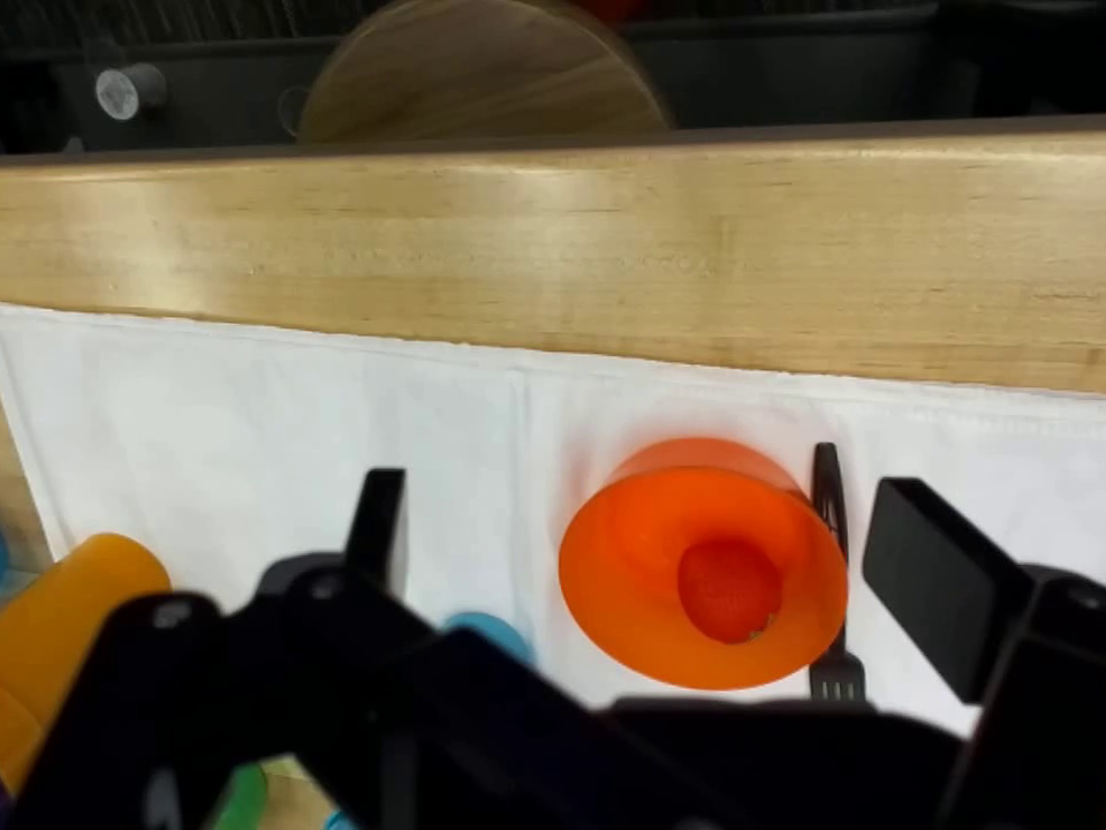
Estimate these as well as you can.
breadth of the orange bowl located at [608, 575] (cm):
11.8
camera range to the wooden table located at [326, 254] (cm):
39.3
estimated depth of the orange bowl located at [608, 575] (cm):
40.2
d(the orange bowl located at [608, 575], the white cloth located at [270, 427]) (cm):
19.2
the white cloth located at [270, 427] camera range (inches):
17.6
